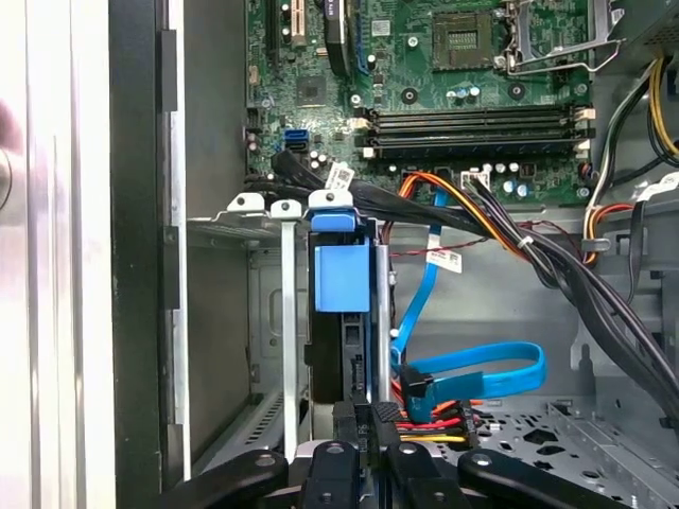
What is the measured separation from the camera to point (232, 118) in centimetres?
27.0

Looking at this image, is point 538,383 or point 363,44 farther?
point 363,44

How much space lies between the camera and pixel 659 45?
260 mm

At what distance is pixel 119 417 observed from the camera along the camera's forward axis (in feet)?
0.512

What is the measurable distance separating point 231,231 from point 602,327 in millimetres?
196

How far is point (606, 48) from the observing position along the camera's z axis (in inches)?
10.54

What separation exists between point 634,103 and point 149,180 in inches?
11.99

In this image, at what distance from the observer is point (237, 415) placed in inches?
10.85

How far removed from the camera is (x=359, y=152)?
30.4 centimetres

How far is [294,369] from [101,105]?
0.303 metres

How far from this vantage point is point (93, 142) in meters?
0.345

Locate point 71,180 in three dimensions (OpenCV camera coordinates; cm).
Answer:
(-22.1, -6.5, 34.7)

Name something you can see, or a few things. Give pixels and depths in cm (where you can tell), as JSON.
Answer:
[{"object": "metal drive cage", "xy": [284, 317]}, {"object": "blue data cable", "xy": [479, 371]}, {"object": "disk", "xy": [343, 279], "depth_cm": 16.4}]

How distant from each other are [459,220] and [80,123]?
12.43 inches

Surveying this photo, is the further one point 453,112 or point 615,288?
point 453,112

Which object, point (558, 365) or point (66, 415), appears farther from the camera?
point (66, 415)

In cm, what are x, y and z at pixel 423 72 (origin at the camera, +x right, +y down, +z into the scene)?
(6.2, -13.4, 30.1)

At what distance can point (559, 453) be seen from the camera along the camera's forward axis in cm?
23.8
